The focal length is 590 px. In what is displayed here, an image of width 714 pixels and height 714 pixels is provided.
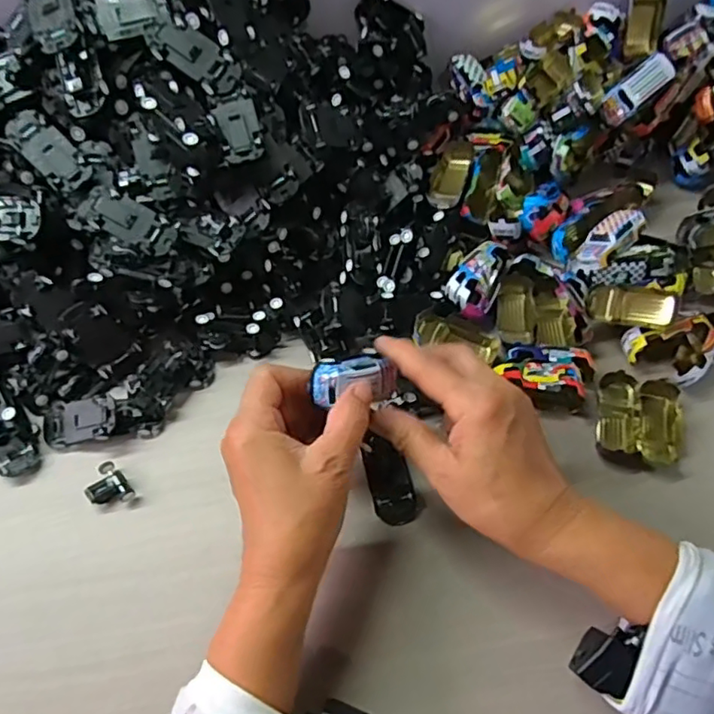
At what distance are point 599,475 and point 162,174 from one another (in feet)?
1.19

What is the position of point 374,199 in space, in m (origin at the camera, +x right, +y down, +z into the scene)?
(0.014, -0.121, 0.482)

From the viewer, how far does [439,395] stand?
0.34 metres

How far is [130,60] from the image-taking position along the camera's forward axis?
0.43 meters

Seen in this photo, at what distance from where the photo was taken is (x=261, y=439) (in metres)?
0.31

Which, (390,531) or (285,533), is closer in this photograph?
(285,533)

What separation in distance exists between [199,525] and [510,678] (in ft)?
0.72

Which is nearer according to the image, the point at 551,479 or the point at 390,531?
the point at 551,479

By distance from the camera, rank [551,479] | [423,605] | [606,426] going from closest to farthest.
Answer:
[551,479], [423,605], [606,426]

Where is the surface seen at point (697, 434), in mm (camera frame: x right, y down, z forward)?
(243, 56, 415)

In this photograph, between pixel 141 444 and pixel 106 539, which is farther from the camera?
pixel 141 444

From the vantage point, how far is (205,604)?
1.184 ft

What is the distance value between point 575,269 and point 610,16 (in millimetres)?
220

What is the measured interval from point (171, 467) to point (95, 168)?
0.701 ft

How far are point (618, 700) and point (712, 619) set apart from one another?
71mm

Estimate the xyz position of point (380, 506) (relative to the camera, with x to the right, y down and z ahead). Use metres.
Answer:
(0.016, 0.101, 0.389)

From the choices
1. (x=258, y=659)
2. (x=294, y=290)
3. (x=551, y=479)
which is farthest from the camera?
(x=294, y=290)

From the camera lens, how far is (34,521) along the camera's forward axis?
39.3cm

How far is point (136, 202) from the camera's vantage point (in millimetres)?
426

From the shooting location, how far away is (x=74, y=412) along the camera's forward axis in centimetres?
41.7

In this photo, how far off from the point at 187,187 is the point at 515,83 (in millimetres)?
276

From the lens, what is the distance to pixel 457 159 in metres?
0.52

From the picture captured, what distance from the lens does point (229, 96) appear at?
0.42 meters
